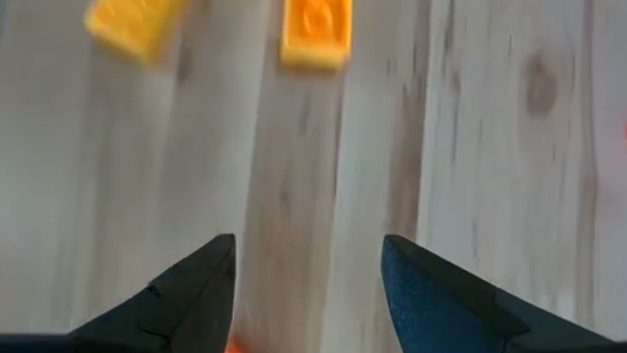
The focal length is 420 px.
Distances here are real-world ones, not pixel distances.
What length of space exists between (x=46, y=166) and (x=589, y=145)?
0.927 ft

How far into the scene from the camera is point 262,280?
0.200 metres

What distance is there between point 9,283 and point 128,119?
95 millimetres

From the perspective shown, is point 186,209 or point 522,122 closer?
point 186,209

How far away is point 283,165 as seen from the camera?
209mm

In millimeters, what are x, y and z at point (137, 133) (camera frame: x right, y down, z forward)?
(-87, -21, 199)

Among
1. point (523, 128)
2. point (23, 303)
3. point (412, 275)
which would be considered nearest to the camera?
point (412, 275)

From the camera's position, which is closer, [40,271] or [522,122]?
[40,271]

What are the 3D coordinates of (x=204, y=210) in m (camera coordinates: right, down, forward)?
(-0.054, 0.017, 0.200)

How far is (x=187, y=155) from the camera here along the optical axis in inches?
7.94

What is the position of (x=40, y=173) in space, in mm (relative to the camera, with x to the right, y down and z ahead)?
(-132, -2, 189)

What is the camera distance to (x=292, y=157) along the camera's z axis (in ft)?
0.688

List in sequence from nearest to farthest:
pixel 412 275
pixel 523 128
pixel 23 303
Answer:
pixel 412 275
pixel 23 303
pixel 523 128

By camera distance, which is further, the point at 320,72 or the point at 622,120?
the point at 622,120

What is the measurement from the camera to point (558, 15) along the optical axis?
0.244 m

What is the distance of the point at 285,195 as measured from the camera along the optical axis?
0.207 m

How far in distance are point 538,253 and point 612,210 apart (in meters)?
0.049

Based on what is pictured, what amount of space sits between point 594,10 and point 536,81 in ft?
0.184

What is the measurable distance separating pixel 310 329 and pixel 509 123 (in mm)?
151

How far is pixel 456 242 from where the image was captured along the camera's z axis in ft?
0.715

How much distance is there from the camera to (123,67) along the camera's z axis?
202 mm

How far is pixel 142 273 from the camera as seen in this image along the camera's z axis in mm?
191

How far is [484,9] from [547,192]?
0.345ft
